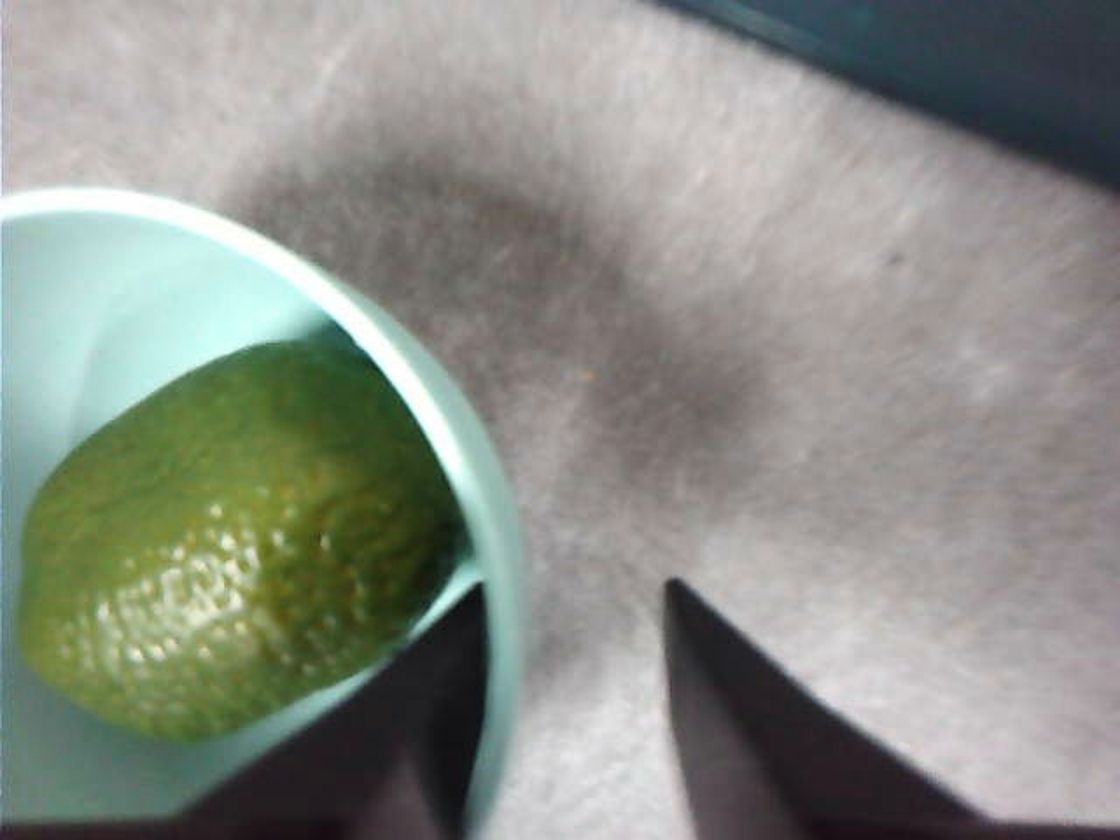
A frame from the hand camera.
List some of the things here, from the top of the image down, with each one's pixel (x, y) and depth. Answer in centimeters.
dark teal object: [1042, 77], 12.3 cm
green avocado: [272, 522], 11.0 cm

